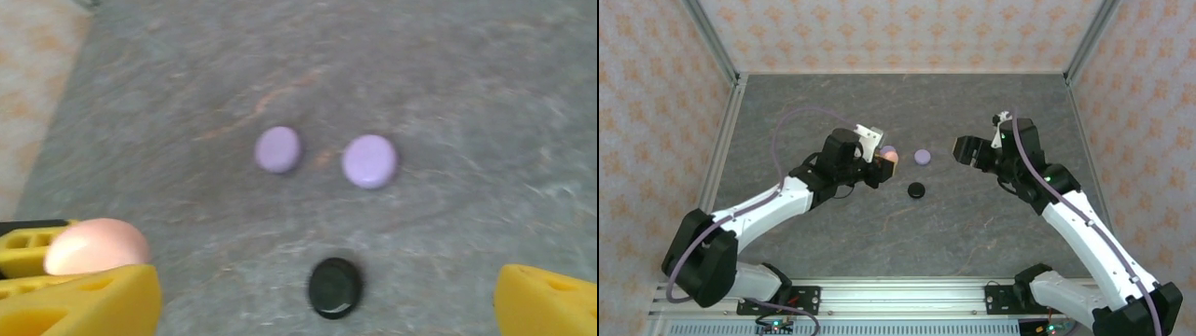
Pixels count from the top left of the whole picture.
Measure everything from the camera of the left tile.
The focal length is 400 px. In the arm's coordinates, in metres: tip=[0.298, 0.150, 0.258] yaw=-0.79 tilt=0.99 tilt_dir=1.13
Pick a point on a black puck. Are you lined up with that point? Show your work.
Black puck: at (334, 287)
Spot straight below the gripper: (484, 309)
Error right in the image ≈ -0.112 m
Error up in the image ≈ 0.019 m
Image right, in the arm's axes = (cos(yaw), sin(yaw)) = (cos(-0.79), sin(-0.79)) = (0.704, -0.710)
Image up, in the arm's axes = (-sin(yaw), cos(yaw)) = (0.710, 0.704)
Move = error right * image right + error up * image up = -0.112 * (0.704, -0.710) + 0.019 * (0.710, 0.704) = (-0.065, 0.093) m
New position = tip + move = (0.298, 0.150) + (-0.065, 0.093) = (0.233, 0.243) m
Length of the move = sqrt((-0.065)^2 + 0.093^2) = 0.113 m
Lined up (within 0.02 m)? 0.113 >= 0.02, so no
